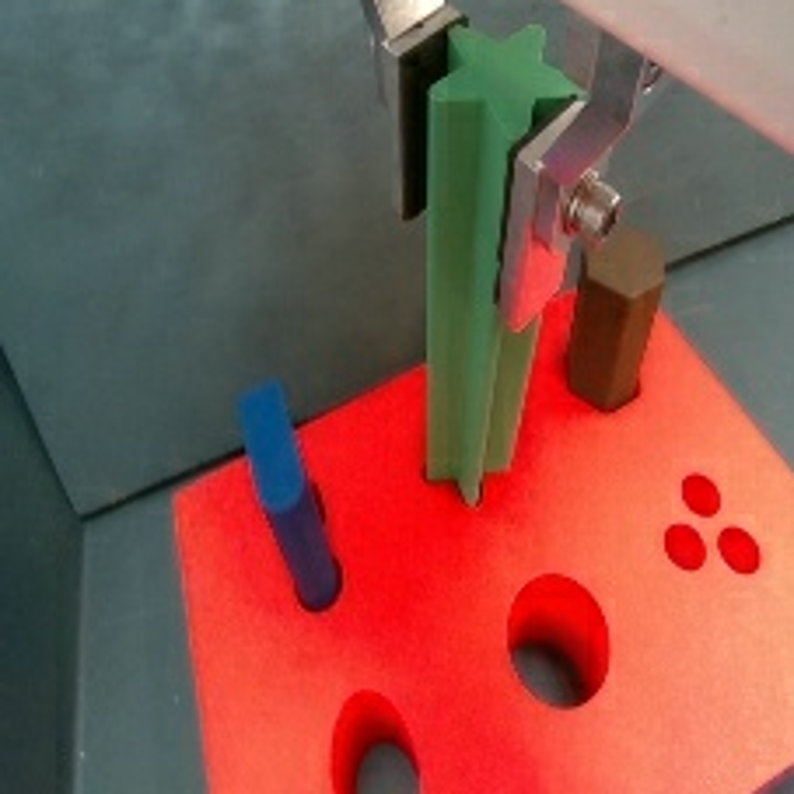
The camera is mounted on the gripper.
Input: What's the dark brown peg at pixel x=613, y=330's width?
Output: 3 cm.
Input: If I drew a straight line from the dark brown peg at pixel x=613, y=330 to the red board at pixel x=750, y=652, how long would it be?
Output: 10 cm.
